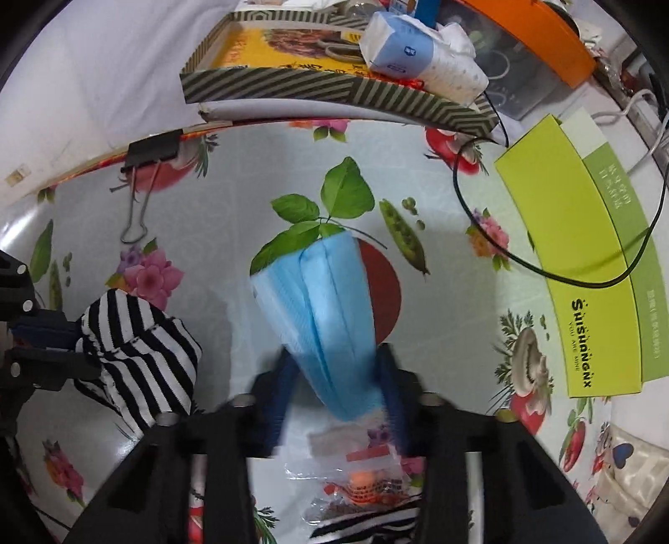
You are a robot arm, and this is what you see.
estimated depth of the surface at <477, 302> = 15.7 cm.
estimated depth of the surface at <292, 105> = 17.1 cm.
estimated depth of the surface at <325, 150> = 16.1 cm.
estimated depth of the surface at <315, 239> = 14.2 cm.
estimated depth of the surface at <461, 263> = 16.2 cm.
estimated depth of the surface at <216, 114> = 15.8 cm.
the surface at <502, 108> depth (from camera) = 26.1 cm.
